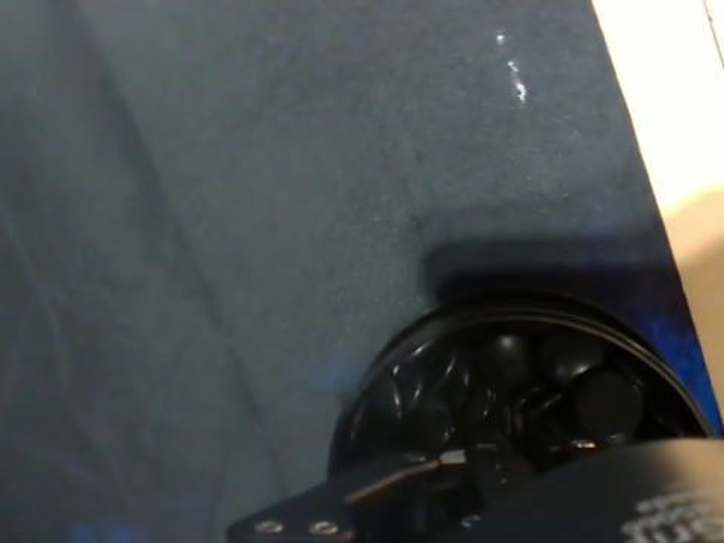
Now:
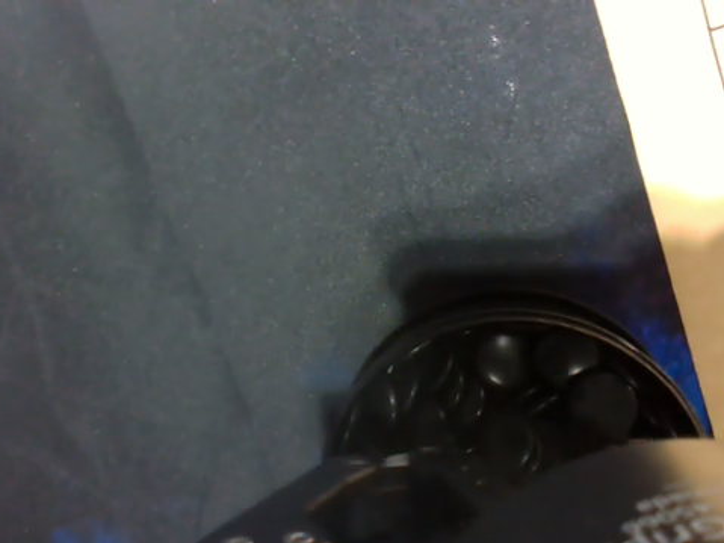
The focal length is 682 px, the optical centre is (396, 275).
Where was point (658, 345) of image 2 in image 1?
[667, 343]
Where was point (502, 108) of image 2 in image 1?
[504, 108]
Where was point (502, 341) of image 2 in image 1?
[506, 340]
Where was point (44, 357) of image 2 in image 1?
[61, 362]
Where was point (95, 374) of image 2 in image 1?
[111, 377]
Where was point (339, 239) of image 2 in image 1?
[344, 242]
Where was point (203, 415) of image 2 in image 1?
[215, 417]
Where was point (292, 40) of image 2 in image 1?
[294, 45]
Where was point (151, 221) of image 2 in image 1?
[162, 227]
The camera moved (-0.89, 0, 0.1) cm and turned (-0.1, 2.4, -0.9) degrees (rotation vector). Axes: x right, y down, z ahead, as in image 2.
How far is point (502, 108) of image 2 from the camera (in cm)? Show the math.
In image 1: (504, 108)
Lens distortion: small
With the camera's turn undone = (504, 108) rotated by (0.1, -2.4, 0.9) degrees = (478, 109)
Disparity in x = 478 − 502 = -24 px
Pixels from centre = 478 − 396 = 82 px
Depth = (focal length × move right − pixels from centre × move ahead) / disparity = (682 × (-0.89) − 82 × 0.1) / (-24) = (-606.98 − 8.2) / (-24) = -615.18 / (-24) = 25.6 cm
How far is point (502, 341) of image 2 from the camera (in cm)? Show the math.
In image 1: (506, 340)
Lens distortion: small
With the camera's turn undone = (506, 340) rotated by (0.1, -2.4, 0.9) degrees = (476, 340)
Disparity in x = 476 − 502 = -26 px
Pixels from centre = 476 − 396 = 80 px
Depth = (focal length × move right − pixels from centre × move ahead) / disparity = (682 × (-0.89) − 80 × 0.1) / (-26) = (-606.98 − 8) / (-26) = -614.98 / (-26) = 23.7 cm
